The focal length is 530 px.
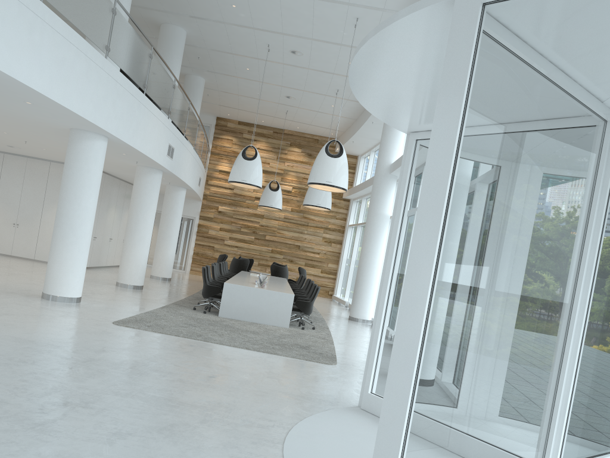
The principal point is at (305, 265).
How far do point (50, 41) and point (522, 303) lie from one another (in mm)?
7111

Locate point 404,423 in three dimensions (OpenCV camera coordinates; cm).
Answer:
(53, 84, 283)

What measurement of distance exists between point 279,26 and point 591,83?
11005 mm

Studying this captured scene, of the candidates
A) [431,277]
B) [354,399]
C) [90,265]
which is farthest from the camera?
[90,265]

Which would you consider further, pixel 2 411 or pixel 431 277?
pixel 2 411

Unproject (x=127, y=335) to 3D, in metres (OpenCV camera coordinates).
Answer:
(-2.56, 1.01, 7.64)

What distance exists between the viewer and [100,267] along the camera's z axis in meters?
17.7

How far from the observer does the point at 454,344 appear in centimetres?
271

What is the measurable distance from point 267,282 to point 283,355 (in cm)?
547

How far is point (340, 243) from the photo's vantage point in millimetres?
22446

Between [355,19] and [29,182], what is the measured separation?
35.7 feet

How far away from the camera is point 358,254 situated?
2023 centimetres

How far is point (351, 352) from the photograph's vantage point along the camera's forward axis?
9.60 m

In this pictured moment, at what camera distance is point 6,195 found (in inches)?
629

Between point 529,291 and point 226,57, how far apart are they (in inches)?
556

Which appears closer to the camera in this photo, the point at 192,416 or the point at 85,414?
the point at 85,414

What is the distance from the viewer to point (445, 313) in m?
2.76

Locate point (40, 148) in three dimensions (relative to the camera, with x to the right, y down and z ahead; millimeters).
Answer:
(-6706, -2971, 13379)

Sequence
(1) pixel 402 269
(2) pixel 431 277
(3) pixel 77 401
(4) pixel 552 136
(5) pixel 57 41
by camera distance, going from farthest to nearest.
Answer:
(5) pixel 57 41, (1) pixel 402 269, (3) pixel 77 401, (2) pixel 431 277, (4) pixel 552 136

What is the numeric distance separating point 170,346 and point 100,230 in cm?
1106

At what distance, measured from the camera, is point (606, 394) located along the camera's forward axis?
7.68 ft

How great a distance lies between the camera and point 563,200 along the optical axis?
8.09 feet

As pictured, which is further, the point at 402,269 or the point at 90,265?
the point at 90,265
